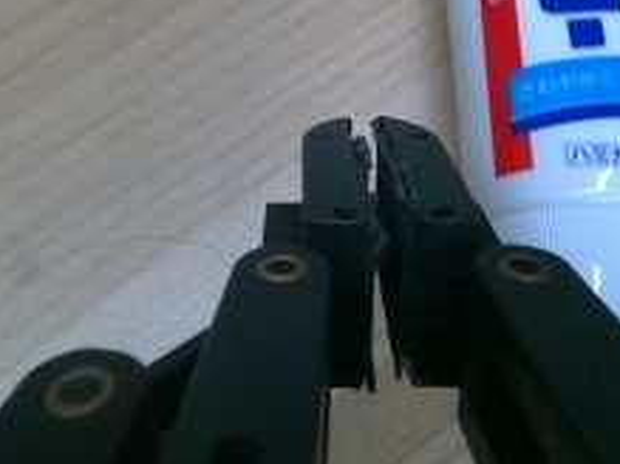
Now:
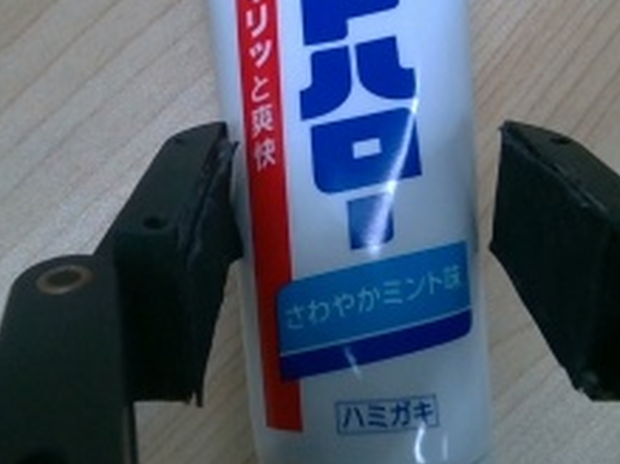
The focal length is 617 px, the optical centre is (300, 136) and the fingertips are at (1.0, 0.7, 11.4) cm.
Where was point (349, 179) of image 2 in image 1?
[568, 7]
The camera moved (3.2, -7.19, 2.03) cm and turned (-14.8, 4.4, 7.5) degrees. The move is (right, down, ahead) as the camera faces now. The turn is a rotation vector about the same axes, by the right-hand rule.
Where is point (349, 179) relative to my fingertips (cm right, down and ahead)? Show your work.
Match in image 1: (568, 7)
Lens distortion: small
Corrected for the turn = (568, 7) rotated by (14.8, -4.4, -7.5) degrees = (506, -201)
Shift in y = -201 - 179 = -380 px
Pixels from centre = -201 - 136 = -337 px
Depth = (focal length * move down - pixels from centre * move ahead) / shift = (617 * (-7.19) - (-337) * 2.03) / (-380) = (-4436.23 - (-684.11)) / (-380) = -3752.12 / (-380) = 9.9 cm
Right of the camera = (x - centre x) * depth / focal length = (349 - 300) * 9.9 / 617 = 0.8 cm
Down from the camera = (y - centre y) * depth / focal length = (179 - 136) * 9.9 / 617 = 0.7 cm
Offset = (right, down, depth) - fingertips = (0.8, 0.7, 9.9) - (1.0, 0.7, 11.4) = (-0.2, 0.0, -1.5) cm
Between the fingers? yes
